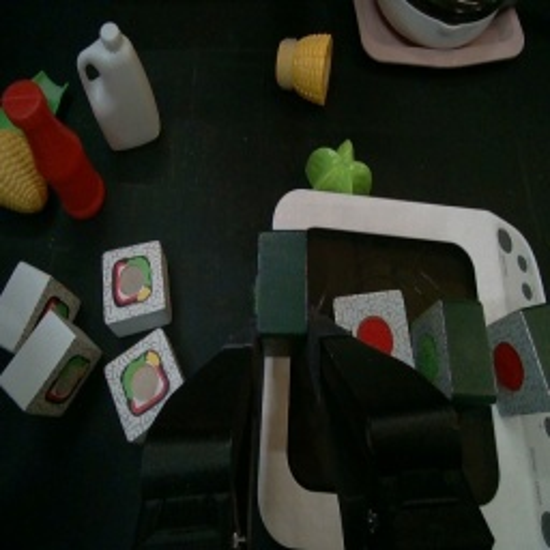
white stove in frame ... yes
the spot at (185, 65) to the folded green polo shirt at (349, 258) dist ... folded green polo shirt not visible
